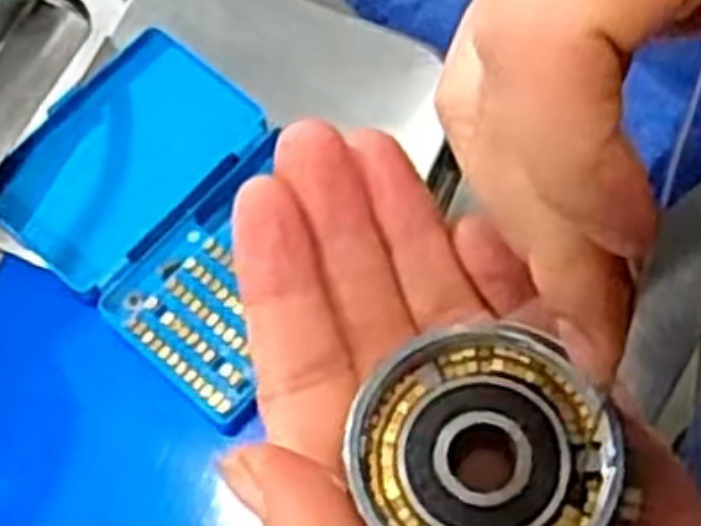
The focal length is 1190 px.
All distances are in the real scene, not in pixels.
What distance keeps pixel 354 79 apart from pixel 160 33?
0.085 meters

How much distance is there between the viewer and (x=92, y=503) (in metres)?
0.459

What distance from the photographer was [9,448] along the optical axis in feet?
1.509

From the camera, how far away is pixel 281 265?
22.3cm

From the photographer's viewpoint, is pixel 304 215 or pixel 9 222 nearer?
pixel 304 215

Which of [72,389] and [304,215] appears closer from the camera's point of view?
[304,215]

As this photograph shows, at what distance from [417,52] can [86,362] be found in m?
0.191

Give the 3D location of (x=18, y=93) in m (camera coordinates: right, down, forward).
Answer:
(-0.135, -0.069, 0.490)

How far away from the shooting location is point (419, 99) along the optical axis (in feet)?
1.687

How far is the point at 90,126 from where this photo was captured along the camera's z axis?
501 millimetres

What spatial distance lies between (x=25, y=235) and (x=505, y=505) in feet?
1.052

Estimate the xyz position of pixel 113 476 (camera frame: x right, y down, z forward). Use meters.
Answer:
(-0.091, 0.082, 0.464)

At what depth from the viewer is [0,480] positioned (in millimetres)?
455

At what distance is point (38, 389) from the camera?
0.469 metres

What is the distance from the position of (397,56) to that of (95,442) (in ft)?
0.673

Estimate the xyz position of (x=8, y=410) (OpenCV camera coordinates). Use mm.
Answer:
(-131, 56, 464)

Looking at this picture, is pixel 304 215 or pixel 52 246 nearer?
pixel 304 215

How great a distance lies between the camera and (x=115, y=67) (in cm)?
50.8

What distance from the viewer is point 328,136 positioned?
0.736 ft

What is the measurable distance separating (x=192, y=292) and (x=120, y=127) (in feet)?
0.289
